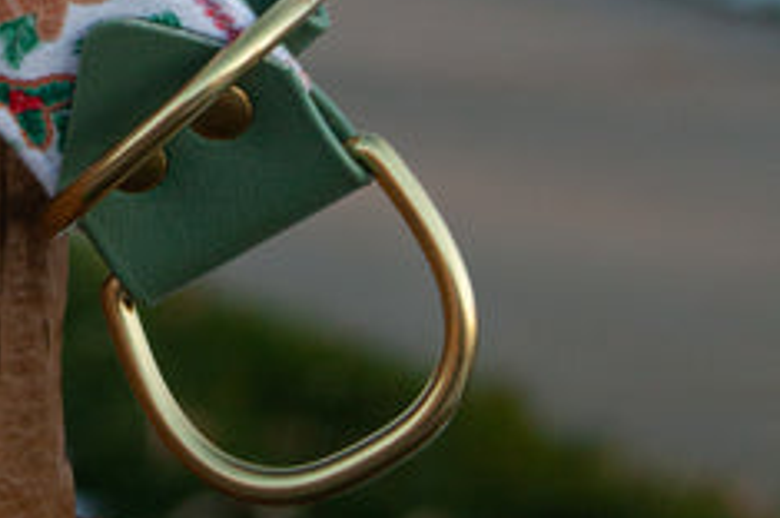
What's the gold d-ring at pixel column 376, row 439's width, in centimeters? 4.7
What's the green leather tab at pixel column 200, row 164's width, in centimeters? 3.5
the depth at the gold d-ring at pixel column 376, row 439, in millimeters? 540
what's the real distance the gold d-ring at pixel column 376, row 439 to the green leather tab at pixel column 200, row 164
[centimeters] 4.5
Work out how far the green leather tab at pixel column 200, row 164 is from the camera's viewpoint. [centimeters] 54.7
